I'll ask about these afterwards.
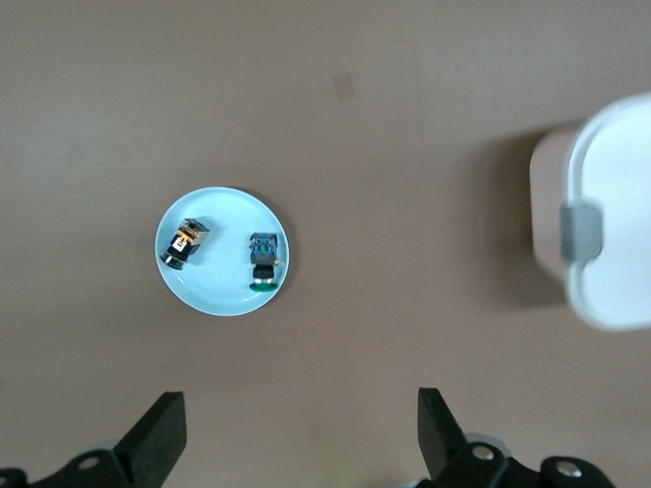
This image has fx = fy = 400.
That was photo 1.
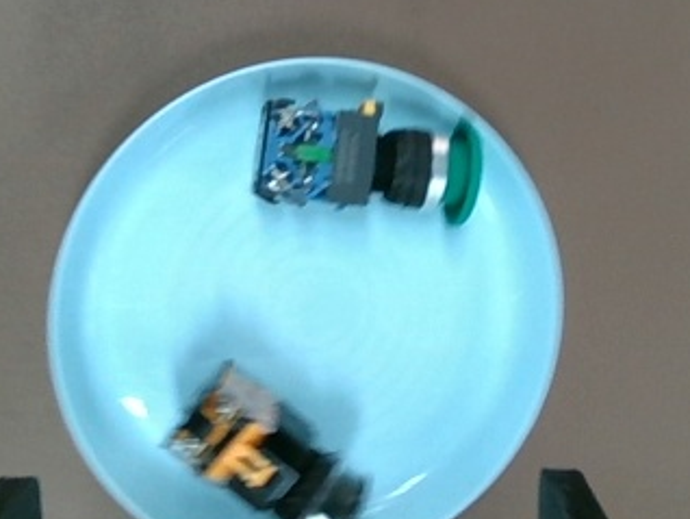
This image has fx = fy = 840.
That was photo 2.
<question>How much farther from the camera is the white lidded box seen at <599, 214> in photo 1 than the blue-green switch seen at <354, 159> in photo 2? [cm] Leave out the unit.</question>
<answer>11.2</answer>
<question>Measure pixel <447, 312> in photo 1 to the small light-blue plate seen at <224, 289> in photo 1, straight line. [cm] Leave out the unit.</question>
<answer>32.9</answer>
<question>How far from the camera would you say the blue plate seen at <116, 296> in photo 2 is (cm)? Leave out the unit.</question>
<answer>30.0</answer>
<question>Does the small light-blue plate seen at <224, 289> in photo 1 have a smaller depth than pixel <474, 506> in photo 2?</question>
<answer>No.</answer>
